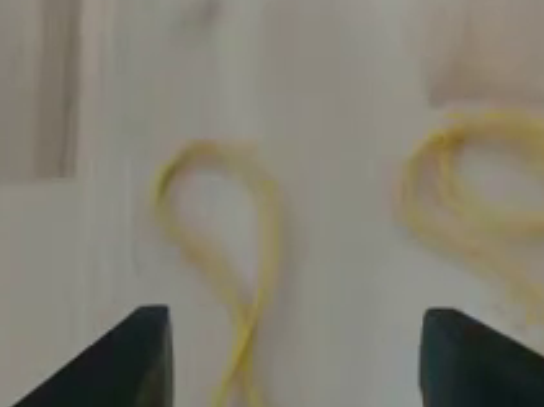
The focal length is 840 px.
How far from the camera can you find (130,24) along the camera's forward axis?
0.719 ft

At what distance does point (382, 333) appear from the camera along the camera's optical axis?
189 millimetres

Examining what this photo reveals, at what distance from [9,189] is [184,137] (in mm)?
46

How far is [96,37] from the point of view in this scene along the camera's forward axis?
0.218 m

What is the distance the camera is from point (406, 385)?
0.185 metres

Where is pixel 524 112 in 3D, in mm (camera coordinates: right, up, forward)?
(61, 22, 206)

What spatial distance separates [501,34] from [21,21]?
0.125 m

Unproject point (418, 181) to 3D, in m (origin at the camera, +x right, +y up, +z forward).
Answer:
(0.034, 0.005, 0.201)

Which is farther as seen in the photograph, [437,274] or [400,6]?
[400,6]

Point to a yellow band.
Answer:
(243, 307)

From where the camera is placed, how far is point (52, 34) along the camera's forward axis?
0.219 m

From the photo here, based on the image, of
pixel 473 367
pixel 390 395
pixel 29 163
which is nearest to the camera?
pixel 473 367

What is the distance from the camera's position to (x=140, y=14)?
0.722 feet

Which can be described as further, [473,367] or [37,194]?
[37,194]

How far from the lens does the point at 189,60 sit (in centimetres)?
21.5

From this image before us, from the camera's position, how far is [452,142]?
0.668 ft

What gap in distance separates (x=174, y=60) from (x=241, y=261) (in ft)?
0.187

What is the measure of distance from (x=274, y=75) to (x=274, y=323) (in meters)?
0.063
